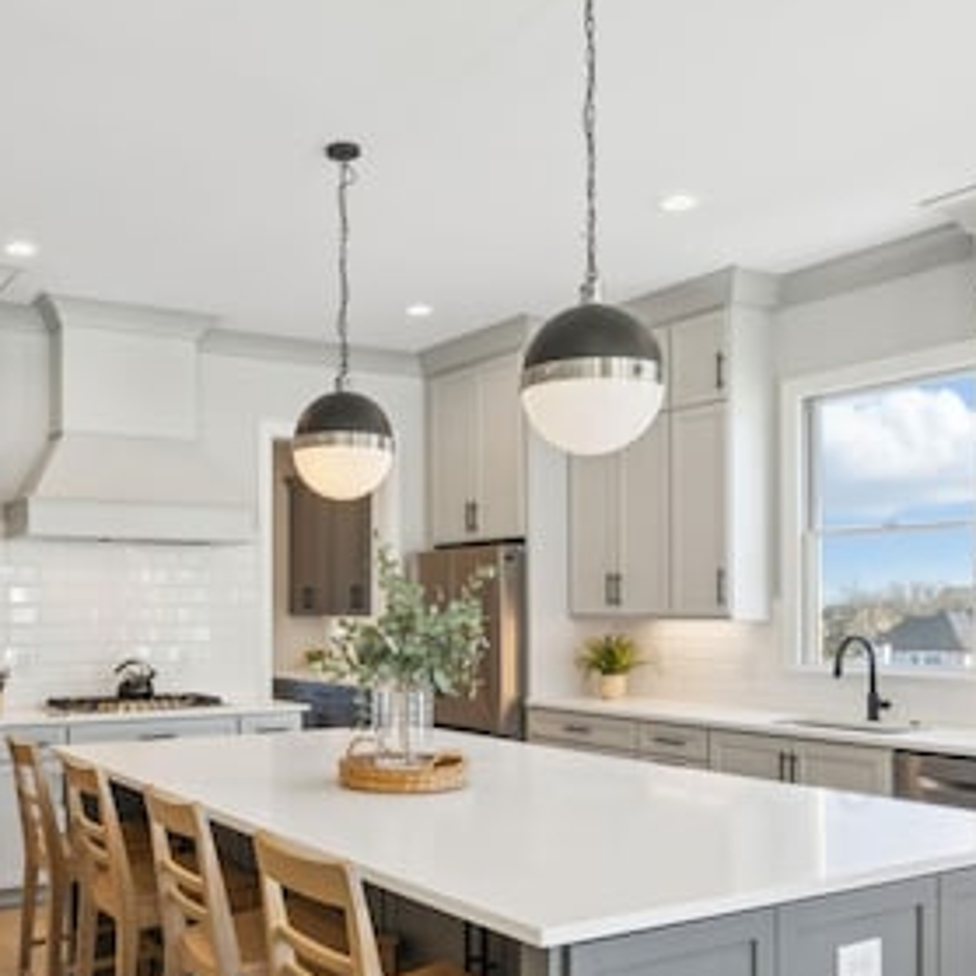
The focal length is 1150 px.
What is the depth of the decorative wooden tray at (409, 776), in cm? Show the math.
Edge pixels: (337, 773), (467, 772)
Actual size ≈ 34.1 cm
Size in pixels = sqrt((467 - 337)^2 + (773 - 772)^2) = 130 px
Depth = focal length * actual size / size in pixels = 1150 * 34.1 / 130 = 301.7 cm
